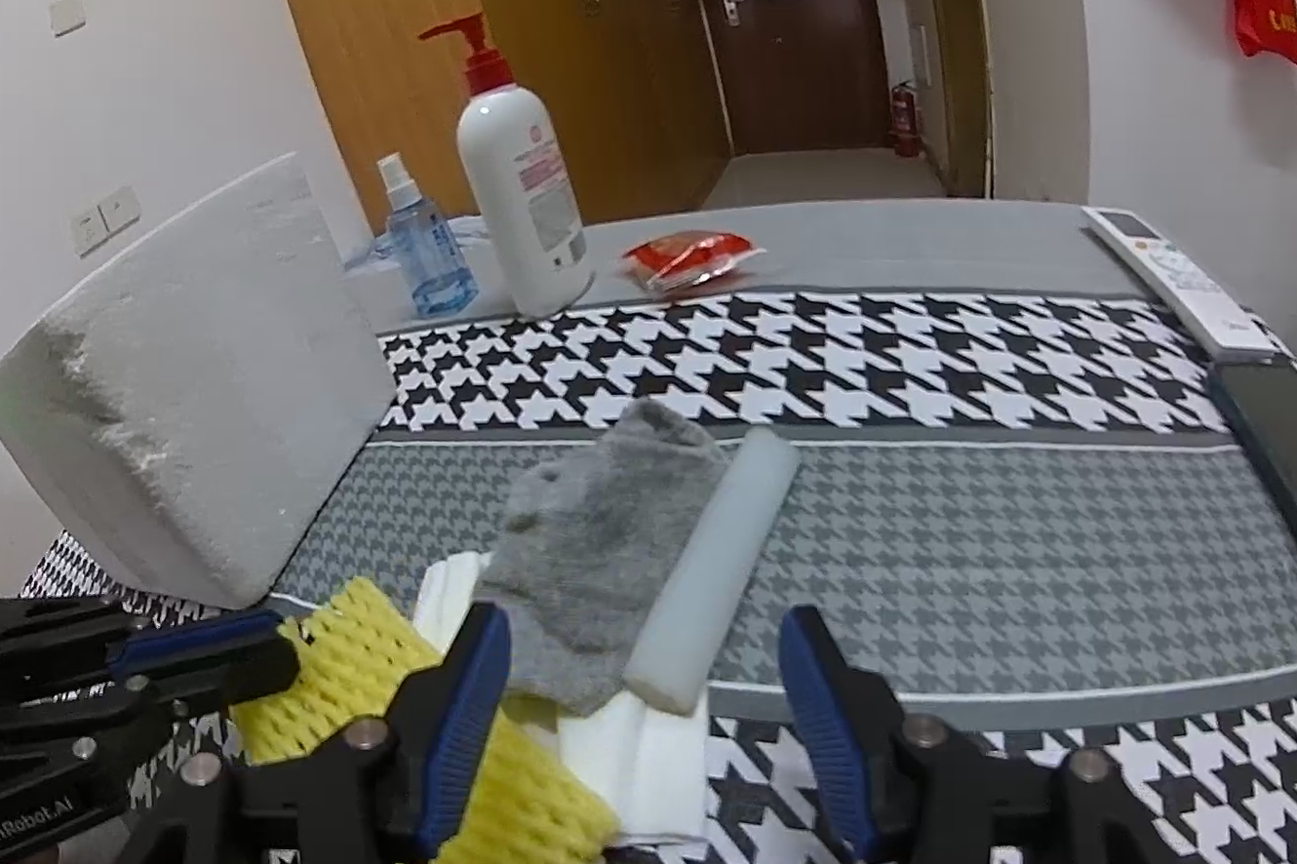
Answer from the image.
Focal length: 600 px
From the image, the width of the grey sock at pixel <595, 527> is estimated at 5.0 cm.
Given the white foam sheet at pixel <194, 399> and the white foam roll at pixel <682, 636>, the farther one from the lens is the white foam sheet.
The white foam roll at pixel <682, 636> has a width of 2.2 cm.
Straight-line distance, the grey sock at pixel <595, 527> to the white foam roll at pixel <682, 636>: 3.9 cm.
